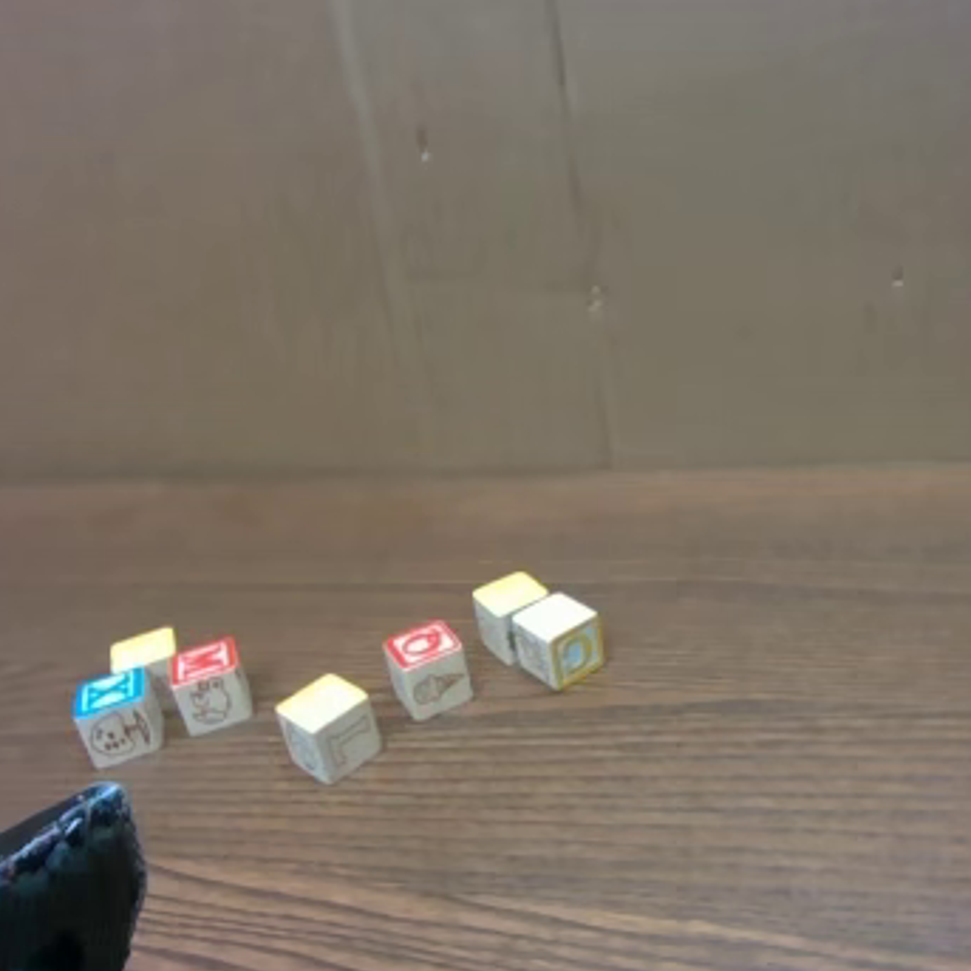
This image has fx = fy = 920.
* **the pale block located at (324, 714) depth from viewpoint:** 15.4 inches
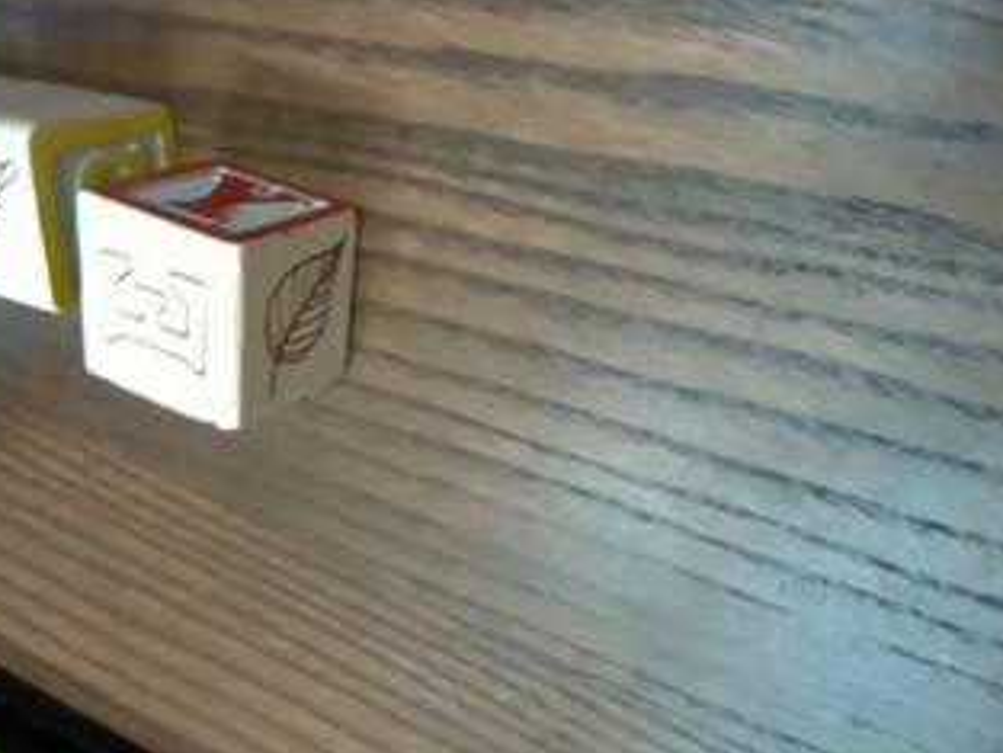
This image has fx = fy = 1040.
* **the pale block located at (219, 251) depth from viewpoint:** 5.7 inches
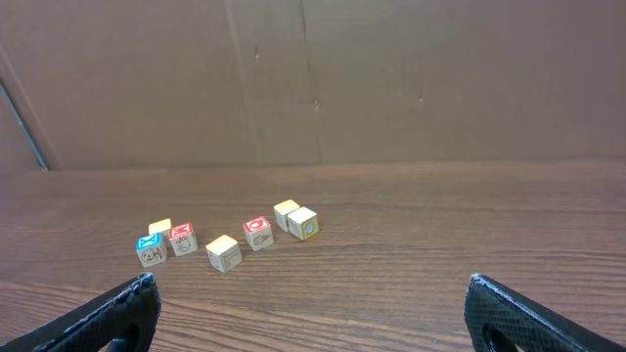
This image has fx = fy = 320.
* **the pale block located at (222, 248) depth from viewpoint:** 15.4 inches
